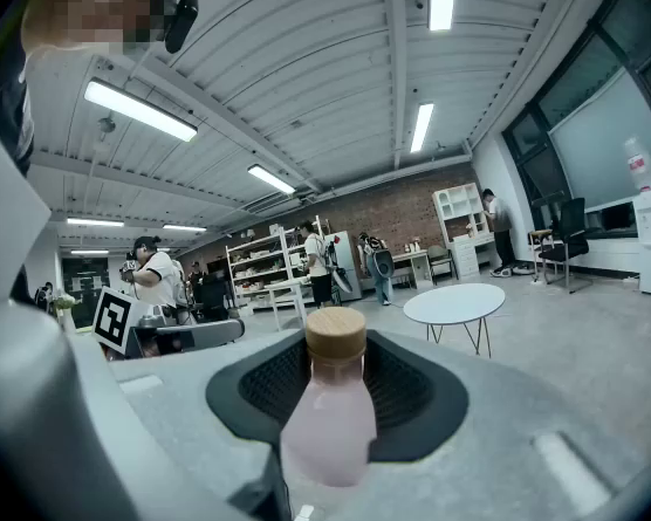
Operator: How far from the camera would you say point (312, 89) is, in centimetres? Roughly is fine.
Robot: 150
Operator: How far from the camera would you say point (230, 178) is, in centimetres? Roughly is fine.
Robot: 302
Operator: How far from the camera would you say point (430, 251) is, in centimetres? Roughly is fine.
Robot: 350
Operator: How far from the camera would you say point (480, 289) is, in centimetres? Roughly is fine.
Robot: 73
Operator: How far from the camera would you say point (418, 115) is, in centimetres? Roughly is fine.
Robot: 167
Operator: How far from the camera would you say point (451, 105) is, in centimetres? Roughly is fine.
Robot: 177
